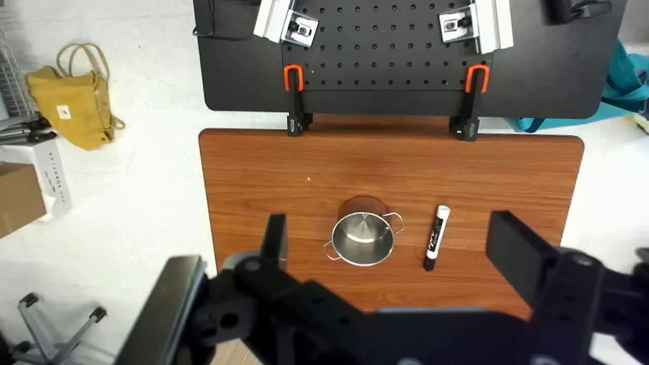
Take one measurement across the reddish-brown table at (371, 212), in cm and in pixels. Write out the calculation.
Physical size: about 60.0 cm
Opposite edges: (208, 206), (564, 221)
Size in the image = sqrt((564 - 208)^2 + (221 - 206)^2) = 356 px
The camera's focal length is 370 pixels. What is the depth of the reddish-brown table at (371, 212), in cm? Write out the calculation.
Distance from the camera = focal length * physical size / size in the image = 370 * 60.0 / 356 = 62.4 cm
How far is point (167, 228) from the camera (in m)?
1.68
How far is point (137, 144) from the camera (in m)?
1.54
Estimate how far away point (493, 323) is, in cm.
9.1
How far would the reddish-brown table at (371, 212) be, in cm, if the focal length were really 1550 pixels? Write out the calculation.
Distance from the camera = focal length * physical size / size in the image = 1550 * 60.0 / 356 = 261.2 cm
